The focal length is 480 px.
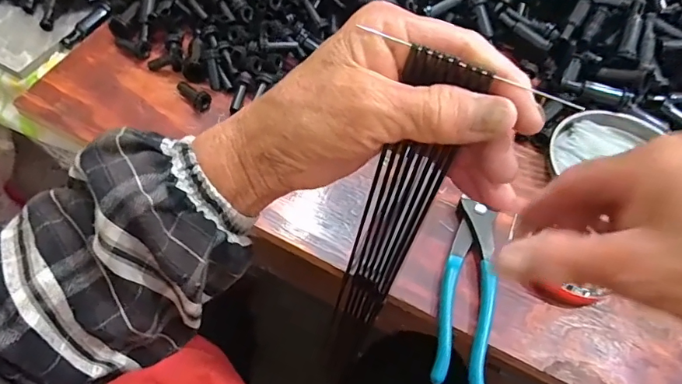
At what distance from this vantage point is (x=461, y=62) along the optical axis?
20.3cm

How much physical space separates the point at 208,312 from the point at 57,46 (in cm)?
40.3

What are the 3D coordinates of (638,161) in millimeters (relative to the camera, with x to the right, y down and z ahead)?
(126, -13, 217)

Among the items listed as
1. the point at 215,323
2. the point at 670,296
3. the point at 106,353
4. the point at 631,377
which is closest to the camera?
the point at 670,296

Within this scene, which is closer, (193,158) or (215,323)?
(193,158)

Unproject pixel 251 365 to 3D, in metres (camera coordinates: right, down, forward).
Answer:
(-0.125, 0.241, 0.649)

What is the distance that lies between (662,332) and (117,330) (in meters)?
0.406

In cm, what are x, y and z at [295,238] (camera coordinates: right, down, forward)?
(-3.9, 3.9, 40.3)

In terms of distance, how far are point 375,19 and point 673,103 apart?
0.451m

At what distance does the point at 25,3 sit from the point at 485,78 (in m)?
0.528

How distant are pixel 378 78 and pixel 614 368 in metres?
0.320

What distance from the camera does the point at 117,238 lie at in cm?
20.8

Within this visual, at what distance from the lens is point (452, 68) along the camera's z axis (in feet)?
0.674

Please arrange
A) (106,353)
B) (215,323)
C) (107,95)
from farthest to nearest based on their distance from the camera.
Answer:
(215,323) > (107,95) > (106,353)

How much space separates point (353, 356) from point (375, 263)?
20.0 centimetres

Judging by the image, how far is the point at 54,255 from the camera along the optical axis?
0.213 m

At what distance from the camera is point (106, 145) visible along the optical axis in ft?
0.734

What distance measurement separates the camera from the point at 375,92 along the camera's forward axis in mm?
195

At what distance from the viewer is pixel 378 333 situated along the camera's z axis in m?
0.521

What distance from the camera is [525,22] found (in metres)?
0.545

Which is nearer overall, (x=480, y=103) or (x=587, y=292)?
(x=480, y=103)

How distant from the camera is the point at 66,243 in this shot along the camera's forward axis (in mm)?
219

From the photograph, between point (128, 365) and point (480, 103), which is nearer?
point (480, 103)
